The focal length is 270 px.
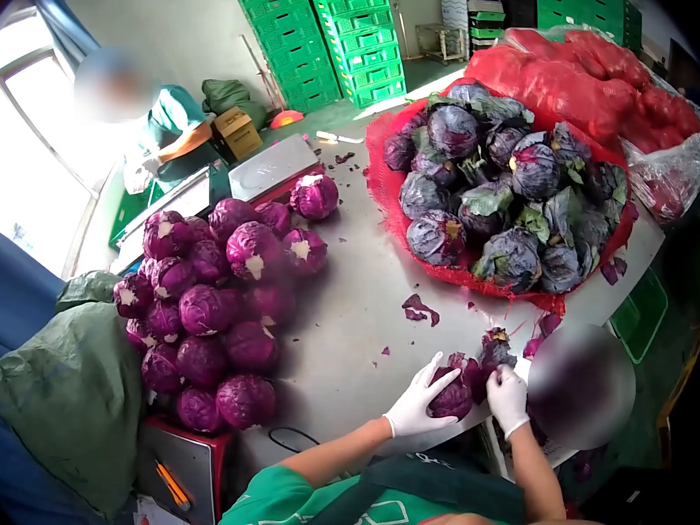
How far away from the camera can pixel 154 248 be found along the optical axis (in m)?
0.478

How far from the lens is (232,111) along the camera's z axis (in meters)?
2.155

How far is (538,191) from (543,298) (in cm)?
23.5

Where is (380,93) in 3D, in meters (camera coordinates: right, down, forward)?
(0.300, -1.573, 2.137)

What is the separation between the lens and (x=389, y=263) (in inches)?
26.17

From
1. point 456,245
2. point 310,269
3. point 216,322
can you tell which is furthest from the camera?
point 310,269

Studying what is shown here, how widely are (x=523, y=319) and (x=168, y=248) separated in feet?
2.658

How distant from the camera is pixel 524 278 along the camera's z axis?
0.457 m

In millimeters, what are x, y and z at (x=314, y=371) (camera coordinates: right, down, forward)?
(-75, 237, 546)

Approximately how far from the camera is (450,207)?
64.6cm

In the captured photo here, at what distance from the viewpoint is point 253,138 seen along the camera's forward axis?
2320 mm

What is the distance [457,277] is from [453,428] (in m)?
0.311

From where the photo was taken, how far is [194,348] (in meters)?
0.444

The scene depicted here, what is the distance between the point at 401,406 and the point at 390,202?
0.487 meters

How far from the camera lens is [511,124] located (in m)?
0.494

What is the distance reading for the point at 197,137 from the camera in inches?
34.23

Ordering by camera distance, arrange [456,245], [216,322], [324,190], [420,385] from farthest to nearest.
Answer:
[324,190] > [456,245] > [216,322] > [420,385]

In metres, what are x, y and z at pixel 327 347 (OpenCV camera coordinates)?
(-0.049, 0.187, 0.575)

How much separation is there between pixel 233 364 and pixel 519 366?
1.971 ft

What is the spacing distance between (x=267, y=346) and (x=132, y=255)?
39.80 inches

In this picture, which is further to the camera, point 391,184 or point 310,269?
point 391,184

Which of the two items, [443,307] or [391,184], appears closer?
[443,307]

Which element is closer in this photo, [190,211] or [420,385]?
[420,385]
